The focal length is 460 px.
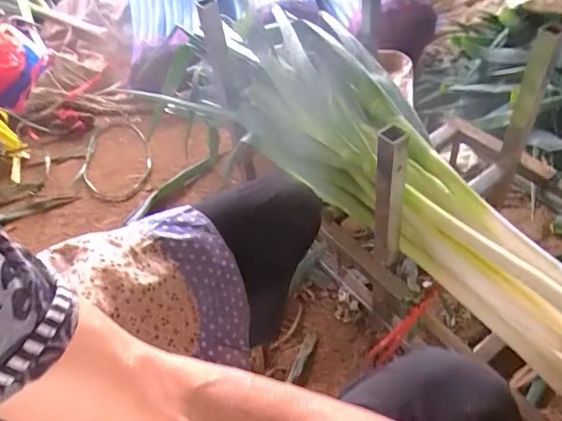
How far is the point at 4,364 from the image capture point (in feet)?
0.612

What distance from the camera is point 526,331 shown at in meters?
0.517

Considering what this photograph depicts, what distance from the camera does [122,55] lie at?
4.911 feet

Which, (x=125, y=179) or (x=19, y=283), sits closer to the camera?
(x=19, y=283)

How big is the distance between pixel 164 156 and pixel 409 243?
0.753 m

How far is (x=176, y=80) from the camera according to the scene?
98.8 cm

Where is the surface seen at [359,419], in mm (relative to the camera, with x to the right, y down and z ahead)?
(43, 115, 251)

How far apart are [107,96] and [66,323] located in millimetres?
1257

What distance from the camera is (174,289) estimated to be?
0.447 meters

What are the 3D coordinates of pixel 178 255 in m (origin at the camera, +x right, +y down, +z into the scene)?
(-0.101, 0.045, 0.454)

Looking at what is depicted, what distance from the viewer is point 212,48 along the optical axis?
2.613 feet

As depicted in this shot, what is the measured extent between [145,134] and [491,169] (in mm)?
866

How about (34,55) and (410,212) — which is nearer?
(410,212)

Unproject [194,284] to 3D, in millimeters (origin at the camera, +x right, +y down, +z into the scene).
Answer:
(-87, 74, 459)

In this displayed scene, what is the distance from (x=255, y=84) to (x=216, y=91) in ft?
0.294

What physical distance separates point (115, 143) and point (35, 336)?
112.8 centimetres

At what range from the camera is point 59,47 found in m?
1.527

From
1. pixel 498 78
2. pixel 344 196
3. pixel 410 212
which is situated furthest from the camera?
pixel 498 78

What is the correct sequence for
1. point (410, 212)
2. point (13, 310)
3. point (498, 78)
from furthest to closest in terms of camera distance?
point (498, 78)
point (410, 212)
point (13, 310)

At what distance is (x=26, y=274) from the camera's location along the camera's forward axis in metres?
0.204

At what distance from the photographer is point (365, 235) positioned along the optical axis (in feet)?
2.993

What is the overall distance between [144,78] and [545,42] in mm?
1119

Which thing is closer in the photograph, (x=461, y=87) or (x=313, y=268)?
(x=313, y=268)
